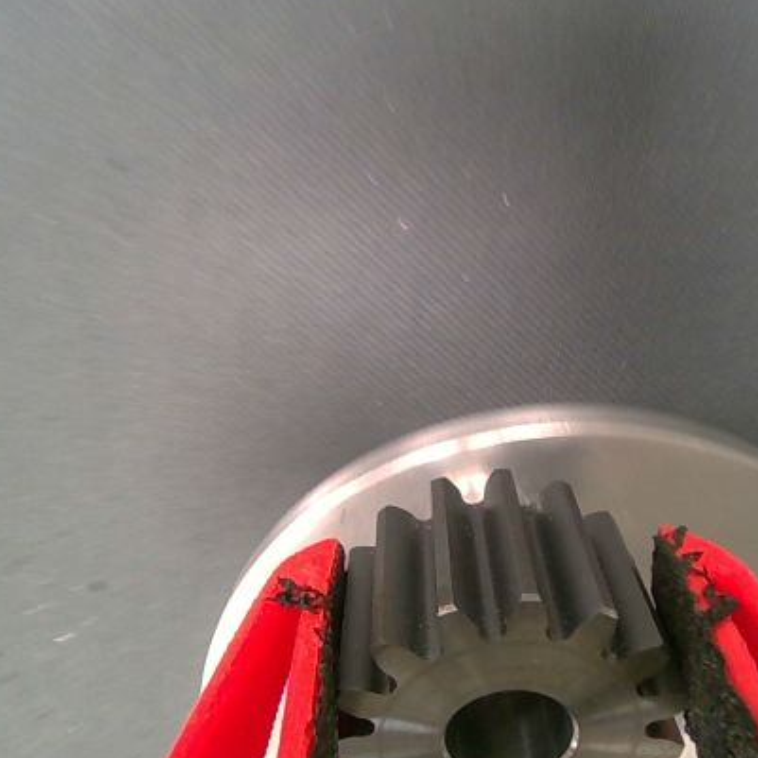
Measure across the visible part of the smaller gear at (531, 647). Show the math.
Physical size ≈ 3.6 cm
Edges: (343, 647), (668, 647)
Size in pixels = 668 - 343 = 325 px
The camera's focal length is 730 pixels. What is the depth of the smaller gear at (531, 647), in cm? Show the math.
Depth = focal length · physical size / size in pixels = 730 · 3.6 / 325 = 8.1 cm
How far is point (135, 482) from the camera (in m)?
0.122
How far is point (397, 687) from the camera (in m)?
0.078
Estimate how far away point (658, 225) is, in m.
0.109
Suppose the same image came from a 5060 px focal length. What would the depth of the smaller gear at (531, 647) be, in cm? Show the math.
Depth = focal length · physical size / size in pixels = 5060 · 3.6 / 325 = 56.0 cm
